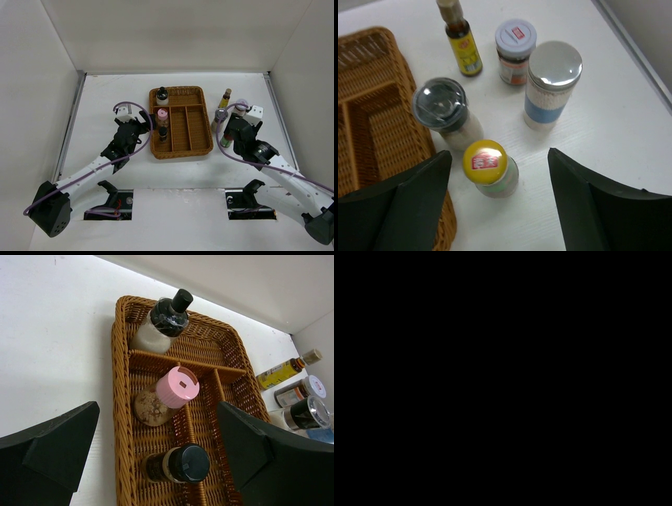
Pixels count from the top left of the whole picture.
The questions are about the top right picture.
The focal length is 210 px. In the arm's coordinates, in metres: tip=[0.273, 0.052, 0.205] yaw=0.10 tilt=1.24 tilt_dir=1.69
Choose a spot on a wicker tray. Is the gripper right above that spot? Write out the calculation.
Wicker tray: pixel (369, 104)
Spot straight below the gripper: (499, 155)
Gap right in the picture ≈ -0.239 m
Gap up in the picture ≈ 0.129 m
Picture right, in the arm's axes = (cos(yaw), sin(yaw)) = (cos(0.10), sin(0.10)) = (0.995, 0.100)
Picture up, in the arm's axes = (-sin(yaw), cos(yaw)) = (-0.100, 0.995)
Move = gap right · picture right + gap up · picture up = -0.239 · (0.995, 0.100) + 0.129 · (-0.100, 0.995) = (-0.251, 0.104) m
Target = tip + move = (0.273, 0.052) + (-0.251, 0.104) = (0.022, 0.156) m
Distance to move = √((-0.251)² + 0.104²) = 0.272 m
Lined up (within 0.02 m)? 0.272 ≥ 0.02, so no
